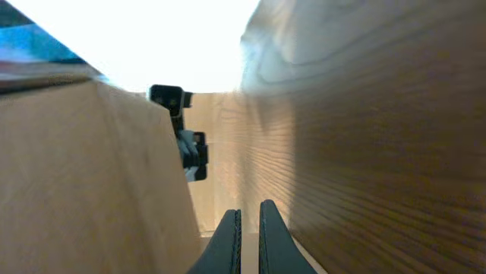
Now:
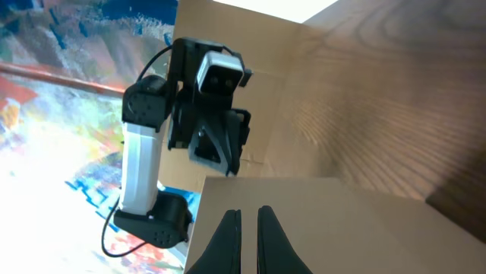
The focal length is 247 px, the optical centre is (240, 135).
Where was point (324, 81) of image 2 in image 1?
[228, 140]
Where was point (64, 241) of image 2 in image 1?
out of view
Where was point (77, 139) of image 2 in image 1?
out of view
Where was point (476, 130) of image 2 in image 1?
[289, 160]
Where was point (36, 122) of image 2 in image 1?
out of view
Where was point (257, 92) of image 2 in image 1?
hidden
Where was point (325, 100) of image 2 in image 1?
[231, 156]
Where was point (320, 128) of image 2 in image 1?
[234, 182]
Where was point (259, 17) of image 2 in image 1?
hidden
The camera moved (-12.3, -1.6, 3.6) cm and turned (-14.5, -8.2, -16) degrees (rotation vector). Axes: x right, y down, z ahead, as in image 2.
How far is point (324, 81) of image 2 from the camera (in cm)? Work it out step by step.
Match in image 1: (228, 140)
Lens distortion: small
Without the rotation = (228, 140) rotated by (14.5, 8.2, 16) degrees = (271, 78)
Parallax in x = 271 - 324 = -53 px
Pixels from centre = 271 - 240 = 31 px
Depth = (focal length × move right - pixels from centre × move ahead) / parallax = (247 × (-12.3) - 31 × 3.6) / (-53) = (-3038.1 - 111.6) / (-53) = -3149.7 / (-53) = 59.4 cm
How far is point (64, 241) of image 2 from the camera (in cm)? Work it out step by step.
Match in image 1: out of view, so can't triangulate
Depth by eye ≈ 120.8 cm
